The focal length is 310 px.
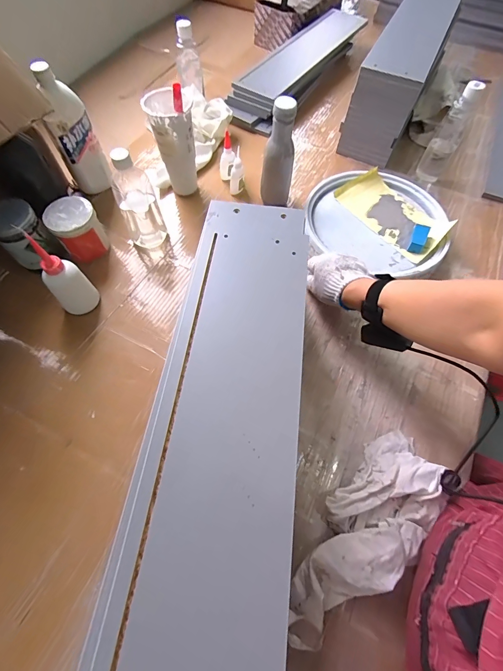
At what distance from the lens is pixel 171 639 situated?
1.027 feet

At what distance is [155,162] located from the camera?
739 mm

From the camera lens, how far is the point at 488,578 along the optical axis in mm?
288

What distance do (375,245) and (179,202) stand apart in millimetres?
450

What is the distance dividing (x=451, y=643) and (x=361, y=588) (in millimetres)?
96

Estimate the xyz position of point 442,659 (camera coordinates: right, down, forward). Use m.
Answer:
(0.173, 0.292, 0.282)

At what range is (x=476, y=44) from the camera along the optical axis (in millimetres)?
1136

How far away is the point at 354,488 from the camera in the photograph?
404 millimetres

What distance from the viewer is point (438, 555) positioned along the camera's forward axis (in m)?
0.34

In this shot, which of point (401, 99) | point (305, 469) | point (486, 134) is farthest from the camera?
point (486, 134)

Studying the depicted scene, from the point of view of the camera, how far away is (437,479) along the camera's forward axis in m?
0.42

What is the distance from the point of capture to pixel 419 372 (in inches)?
20.80

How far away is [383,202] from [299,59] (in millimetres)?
717

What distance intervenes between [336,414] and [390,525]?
0.16 m

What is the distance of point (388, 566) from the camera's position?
1.175 ft

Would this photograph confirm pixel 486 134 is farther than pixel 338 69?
No

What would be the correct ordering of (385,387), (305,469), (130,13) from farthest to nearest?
1. (130,13)
2. (385,387)
3. (305,469)

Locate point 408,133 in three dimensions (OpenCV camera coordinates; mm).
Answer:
(433, -556, 862)

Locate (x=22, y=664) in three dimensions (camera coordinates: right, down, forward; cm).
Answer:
(-26.8, 38.5, 36.6)

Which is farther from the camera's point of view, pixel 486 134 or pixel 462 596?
pixel 486 134

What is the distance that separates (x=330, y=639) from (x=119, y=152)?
73.1 cm

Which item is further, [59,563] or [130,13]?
[130,13]

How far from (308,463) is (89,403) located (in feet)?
1.16
